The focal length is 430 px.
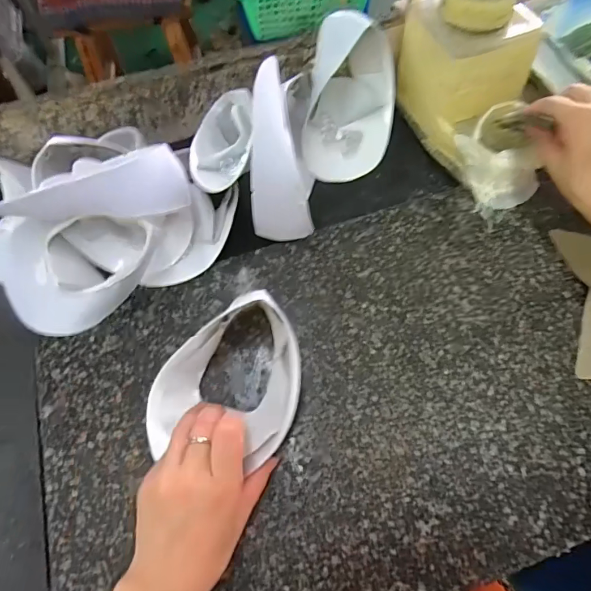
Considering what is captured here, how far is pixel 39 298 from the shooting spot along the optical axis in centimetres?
42.1

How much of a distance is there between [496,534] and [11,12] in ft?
5.59

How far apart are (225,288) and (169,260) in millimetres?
70

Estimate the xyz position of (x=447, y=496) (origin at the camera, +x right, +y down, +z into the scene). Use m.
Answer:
(0.127, 0.168, 0.358)

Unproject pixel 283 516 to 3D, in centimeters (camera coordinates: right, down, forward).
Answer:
(-1.0, 18.3, 35.6)

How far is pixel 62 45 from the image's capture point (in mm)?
1527

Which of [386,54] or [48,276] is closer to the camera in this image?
[48,276]

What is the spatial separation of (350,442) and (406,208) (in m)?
0.26

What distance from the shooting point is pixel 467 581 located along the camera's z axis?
13.07 inches

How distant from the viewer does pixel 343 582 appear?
0.34 meters

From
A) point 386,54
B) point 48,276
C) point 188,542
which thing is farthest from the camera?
point 386,54

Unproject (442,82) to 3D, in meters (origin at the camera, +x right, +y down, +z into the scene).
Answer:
(0.154, -0.222, 0.447)

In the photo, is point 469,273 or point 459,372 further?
point 469,273

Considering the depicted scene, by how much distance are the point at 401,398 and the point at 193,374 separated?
19.1 cm

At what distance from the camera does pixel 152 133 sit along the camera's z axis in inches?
20.66

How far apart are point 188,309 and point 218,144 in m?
0.18

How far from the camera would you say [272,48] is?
47.9 centimetres

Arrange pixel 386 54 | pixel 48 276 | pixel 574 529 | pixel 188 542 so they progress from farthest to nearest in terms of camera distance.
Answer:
pixel 386 54 → pixel 48 276 → pixel 574 529 → pixel 188 542

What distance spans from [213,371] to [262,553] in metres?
0.16

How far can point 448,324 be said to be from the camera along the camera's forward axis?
420mm

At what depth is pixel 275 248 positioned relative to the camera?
0.46 m

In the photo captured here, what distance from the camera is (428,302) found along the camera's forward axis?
43.1 centimetres
